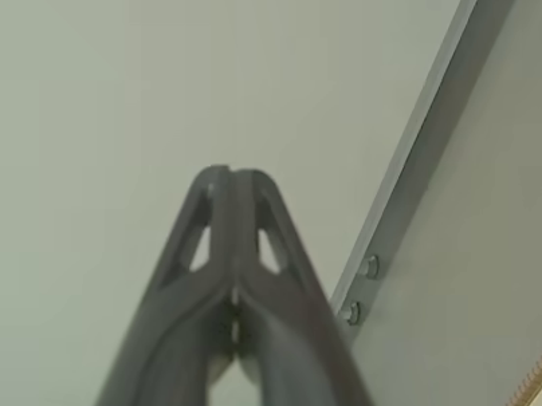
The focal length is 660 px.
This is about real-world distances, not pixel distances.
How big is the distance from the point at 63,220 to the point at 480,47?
56.9 centimetres

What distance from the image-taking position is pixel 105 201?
82.3 cm

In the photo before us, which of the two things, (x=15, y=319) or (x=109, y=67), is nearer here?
(x=109, y=67)

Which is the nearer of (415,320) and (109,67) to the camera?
(109,67)

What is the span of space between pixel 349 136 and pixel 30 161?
395mm

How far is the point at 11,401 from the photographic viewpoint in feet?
3.22

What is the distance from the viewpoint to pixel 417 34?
0.77 metres

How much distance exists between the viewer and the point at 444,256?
870 mm

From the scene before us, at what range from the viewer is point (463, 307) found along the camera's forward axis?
821 mm

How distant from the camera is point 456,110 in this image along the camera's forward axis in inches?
34.38

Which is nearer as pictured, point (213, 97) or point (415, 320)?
point (213, 97)

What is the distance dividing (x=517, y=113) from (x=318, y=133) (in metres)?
0.23

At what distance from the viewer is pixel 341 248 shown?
93.3 centimetres

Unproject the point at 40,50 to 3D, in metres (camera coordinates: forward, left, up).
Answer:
(0.701, 0.255, 0.169)

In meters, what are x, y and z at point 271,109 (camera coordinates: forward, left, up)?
(0.793, -0.002, 0.113)

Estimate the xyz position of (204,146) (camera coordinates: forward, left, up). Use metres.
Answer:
(0.804, 0.081, 0.069)

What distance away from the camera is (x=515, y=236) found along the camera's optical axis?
29.52 inches

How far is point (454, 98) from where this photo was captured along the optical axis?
2.847ft

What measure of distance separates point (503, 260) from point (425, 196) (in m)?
0.18

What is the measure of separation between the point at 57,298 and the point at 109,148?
0.24 metres

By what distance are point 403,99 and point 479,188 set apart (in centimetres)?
13.9
